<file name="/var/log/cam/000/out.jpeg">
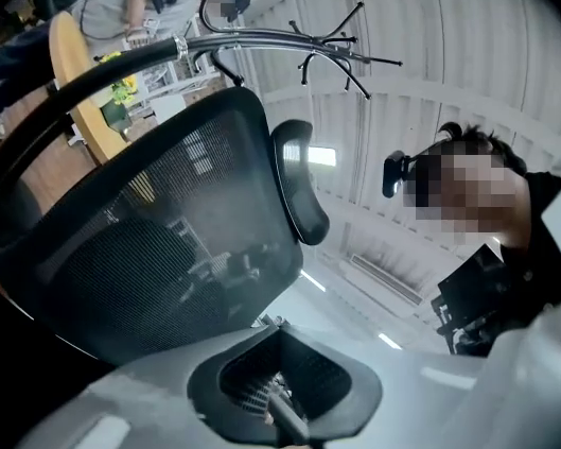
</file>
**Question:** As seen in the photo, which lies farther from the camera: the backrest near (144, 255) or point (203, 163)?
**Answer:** Point (203, 163)

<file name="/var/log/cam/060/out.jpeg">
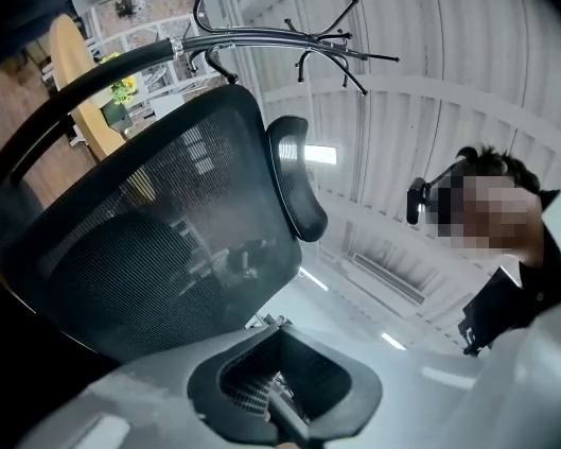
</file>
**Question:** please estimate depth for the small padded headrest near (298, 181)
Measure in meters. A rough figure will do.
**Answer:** Approximately 0.4 meters

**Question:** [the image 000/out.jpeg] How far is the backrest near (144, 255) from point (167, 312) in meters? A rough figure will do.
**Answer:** Approximately 0.1 meters

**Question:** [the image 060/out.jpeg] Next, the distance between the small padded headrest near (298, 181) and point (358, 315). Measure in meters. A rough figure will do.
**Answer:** Approximately 4.0 meters

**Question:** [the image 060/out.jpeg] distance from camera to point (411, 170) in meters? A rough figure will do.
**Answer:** Approximately 1.5 meters

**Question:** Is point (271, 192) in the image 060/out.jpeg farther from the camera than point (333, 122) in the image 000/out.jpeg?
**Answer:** No

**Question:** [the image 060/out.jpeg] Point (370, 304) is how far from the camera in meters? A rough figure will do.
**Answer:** Approximately 2.8 meters

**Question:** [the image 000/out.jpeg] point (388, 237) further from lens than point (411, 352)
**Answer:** No

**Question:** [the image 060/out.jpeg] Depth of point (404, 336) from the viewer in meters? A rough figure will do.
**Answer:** Approximately 2.3 meters

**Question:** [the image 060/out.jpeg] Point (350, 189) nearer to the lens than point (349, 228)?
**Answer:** Yes

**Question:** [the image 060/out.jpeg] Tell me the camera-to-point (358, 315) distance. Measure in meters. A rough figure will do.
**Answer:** Approximately 3.2 meters

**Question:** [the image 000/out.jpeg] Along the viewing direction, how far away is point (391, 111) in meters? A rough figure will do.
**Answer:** Approximately 1.3 meters

